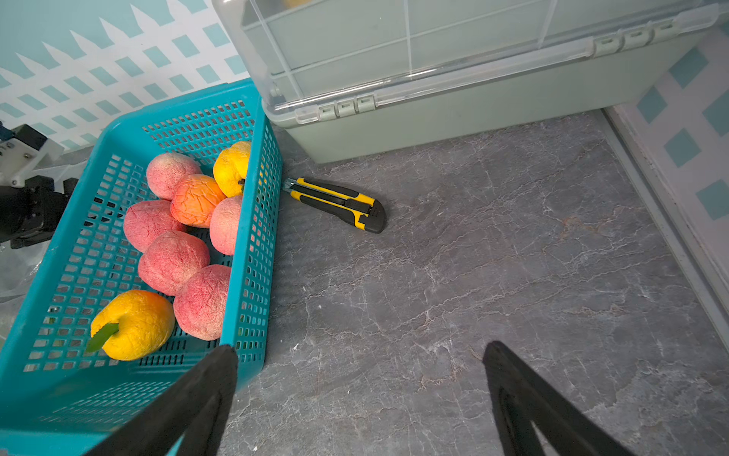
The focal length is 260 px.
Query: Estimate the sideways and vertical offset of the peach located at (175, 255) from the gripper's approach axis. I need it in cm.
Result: 21.7 to the left / 8.0 down
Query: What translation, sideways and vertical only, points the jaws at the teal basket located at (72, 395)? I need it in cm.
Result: 30.3 to the left / 18.5 down
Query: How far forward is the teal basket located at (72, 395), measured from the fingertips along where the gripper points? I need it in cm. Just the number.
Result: 9.8
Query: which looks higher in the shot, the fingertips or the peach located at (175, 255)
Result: the peach located at (175, 255)
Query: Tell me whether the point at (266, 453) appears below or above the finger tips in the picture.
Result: below
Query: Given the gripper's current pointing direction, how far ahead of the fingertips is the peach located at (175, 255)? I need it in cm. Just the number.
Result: 18.6
